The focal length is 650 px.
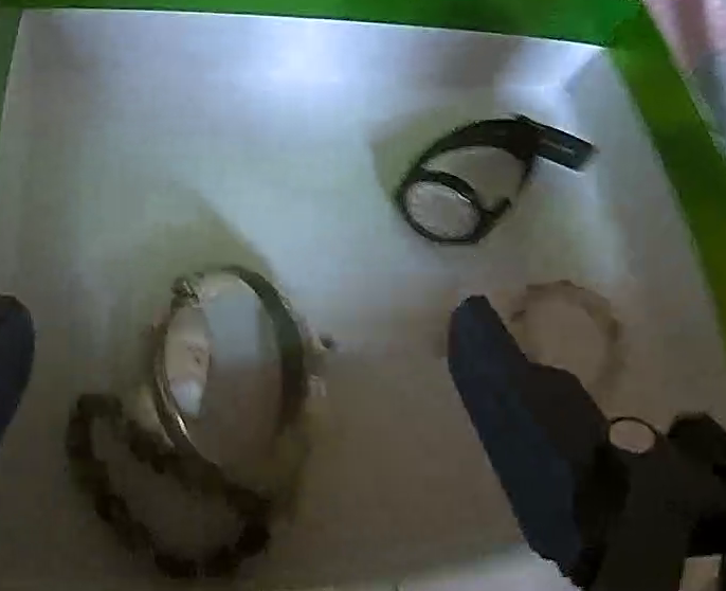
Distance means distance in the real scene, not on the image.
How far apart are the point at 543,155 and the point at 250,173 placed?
0.454ft

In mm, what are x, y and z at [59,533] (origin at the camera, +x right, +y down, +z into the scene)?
(-88, 80, 180)

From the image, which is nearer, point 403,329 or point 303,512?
point 303,512

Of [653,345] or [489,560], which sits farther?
[653,345]

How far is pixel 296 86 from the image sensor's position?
267mm

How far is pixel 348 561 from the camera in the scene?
0.208 m

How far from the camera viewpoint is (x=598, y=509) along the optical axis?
7.8cm

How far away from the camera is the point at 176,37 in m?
0.230

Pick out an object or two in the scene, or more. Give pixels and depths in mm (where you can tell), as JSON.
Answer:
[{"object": "pale bead bracelet", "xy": [567, 327]}, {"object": "silver bangle", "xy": [240, 360]}, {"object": "green-walled box", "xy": [703, 159], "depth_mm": 247}, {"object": "dark bead bracelet", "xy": [165, 496]}, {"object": "black watch", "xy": [484, 178]}]

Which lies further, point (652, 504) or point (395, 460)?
point (395, 460)

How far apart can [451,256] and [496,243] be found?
24 millimetres

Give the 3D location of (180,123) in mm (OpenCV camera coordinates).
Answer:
(-72, -67, 244)

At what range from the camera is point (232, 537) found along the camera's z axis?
19.8 cm

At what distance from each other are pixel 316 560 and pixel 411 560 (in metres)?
0.033

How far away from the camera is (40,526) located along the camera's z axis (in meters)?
0.178

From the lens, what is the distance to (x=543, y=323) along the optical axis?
0.264m

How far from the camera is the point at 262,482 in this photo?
189 millimetres

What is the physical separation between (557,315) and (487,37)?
123 mm
